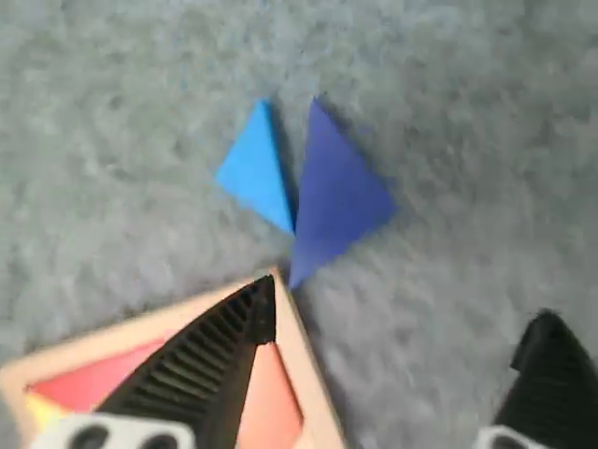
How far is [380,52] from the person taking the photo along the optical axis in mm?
149

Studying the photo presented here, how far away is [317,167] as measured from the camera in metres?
0.152

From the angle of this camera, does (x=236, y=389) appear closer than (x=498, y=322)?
Yes

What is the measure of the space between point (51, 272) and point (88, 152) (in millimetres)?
51

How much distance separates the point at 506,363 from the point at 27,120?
0.670 ft

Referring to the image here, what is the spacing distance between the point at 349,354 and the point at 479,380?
49mm

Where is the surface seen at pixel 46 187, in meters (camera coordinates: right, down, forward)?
(-0.098, -0.012, 0.168)

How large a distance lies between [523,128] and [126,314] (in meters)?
0.163

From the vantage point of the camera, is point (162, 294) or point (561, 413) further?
point (162, 294)

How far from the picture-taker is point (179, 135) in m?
0.160

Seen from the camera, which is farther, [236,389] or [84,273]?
[84,273]

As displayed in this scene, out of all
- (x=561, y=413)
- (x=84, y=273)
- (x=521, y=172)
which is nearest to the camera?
(x=561, y=413)

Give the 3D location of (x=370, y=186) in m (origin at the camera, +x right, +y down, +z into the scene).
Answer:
(0.027, -0.012, 0.152)

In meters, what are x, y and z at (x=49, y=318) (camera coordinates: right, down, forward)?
(-0.100, 0.041, 0.175)

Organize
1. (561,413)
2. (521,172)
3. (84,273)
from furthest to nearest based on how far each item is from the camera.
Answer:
(84,273), (521,172), (561,413)

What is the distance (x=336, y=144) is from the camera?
0.151 m

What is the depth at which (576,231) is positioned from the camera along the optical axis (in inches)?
5.88

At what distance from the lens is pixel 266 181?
0.489 feet

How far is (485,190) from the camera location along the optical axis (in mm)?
151

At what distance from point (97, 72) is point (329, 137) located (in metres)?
0.091

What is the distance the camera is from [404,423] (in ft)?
0.537

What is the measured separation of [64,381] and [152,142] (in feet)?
0.335

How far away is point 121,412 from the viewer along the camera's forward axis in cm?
7.7
